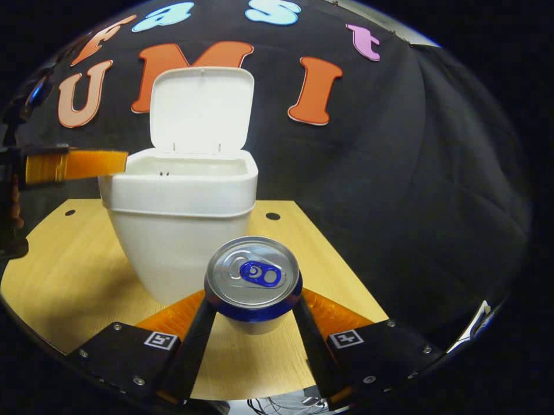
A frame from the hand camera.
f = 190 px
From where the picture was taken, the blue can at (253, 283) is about 10.1cm away.
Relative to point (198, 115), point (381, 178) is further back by 36.0cm.
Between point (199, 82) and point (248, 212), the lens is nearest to point (248, 212).
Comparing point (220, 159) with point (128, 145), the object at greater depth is point (128, 145).
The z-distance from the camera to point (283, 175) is 67.2cm.
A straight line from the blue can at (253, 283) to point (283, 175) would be 60.1cm long.
